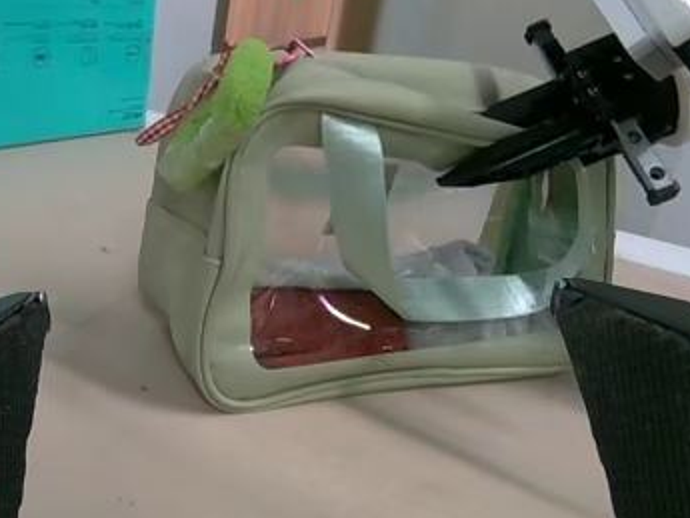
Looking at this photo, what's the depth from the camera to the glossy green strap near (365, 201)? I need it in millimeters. 360 mm
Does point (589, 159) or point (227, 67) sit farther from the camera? point (589, 159)
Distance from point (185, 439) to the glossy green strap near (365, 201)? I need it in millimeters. 134 mm
